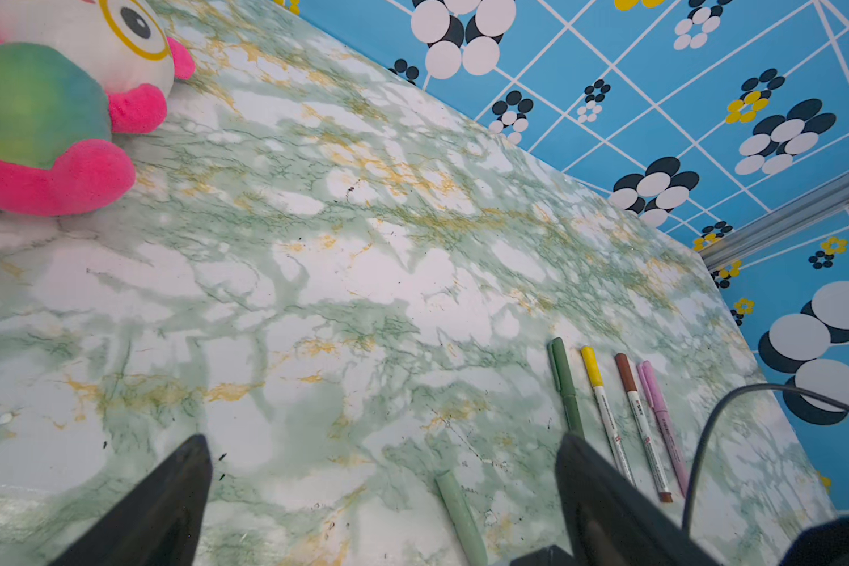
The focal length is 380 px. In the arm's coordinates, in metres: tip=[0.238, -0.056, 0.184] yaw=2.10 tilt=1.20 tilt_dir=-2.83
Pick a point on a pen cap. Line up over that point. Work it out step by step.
Pen cap: pixel (462, 521)
Spot straight below the gripper: (227, 516)
Error right in the image ≈ 0.154 m
Error up in the image ≈ 0.002 m
Image right, in the arm's axes = (cos(yaw), sin(yaw)) = (cos(2.10), sin(2.10)) = (-0.505, 0.863)
Image up, in the arm's axes = (-sin(yaw), cos(yaw)) = (-0.863, -0.505)
Move = error right · image right + error up · image up = 0.154 · (-0.505, 0.863) + 0.002 · (-0.863, -0.505) = (-0.079, 0.132) m
Target = tip + move = (0.238, -0.056) + (-0.079, 0.132) = (0.159, 0.076) m
Length of the move = √((-0.079)² + 0.132²) = 0.154 m
Lined up already (within 0.02 m)? 0.154 ≥ 0.02, so no
